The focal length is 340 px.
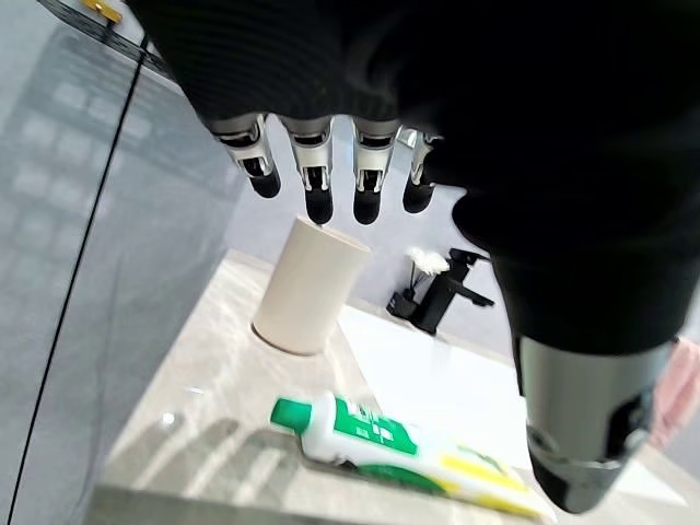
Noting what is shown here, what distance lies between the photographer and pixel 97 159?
1.715ft

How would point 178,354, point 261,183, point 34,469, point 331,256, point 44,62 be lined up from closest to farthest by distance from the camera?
point 261,183, point 178,354, point 331,256, point 44,62, point 34,469

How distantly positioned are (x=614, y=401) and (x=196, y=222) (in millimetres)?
616

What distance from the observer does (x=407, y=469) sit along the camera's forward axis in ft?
0.66

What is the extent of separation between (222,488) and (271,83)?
0.572 feet

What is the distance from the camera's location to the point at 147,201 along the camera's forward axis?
1.818 feet

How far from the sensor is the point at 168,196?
56.0cm

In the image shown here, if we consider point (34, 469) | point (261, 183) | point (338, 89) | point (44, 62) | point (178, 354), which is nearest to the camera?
point (338, 89)

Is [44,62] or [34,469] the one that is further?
[34,469]

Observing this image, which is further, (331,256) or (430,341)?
(430,341)

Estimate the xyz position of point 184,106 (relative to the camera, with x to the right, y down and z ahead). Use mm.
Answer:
(-265, -272, 532)

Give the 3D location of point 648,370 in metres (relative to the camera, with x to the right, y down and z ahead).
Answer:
(0.055, 0.016, 0.064)

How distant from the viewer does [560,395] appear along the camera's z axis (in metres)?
0.07

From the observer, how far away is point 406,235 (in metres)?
0.68

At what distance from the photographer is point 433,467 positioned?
20.6 cm

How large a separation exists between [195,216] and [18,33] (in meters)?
0.33

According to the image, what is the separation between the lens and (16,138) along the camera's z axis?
49.1 centimetres

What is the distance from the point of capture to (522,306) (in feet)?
0.23

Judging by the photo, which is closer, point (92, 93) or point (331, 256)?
point (331, 256)

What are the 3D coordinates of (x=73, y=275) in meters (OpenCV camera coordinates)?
(-0.455, -0.013, 0.557)

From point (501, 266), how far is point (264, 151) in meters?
0.10

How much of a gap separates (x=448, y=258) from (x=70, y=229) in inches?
25.82

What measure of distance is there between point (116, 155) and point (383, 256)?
469 mm
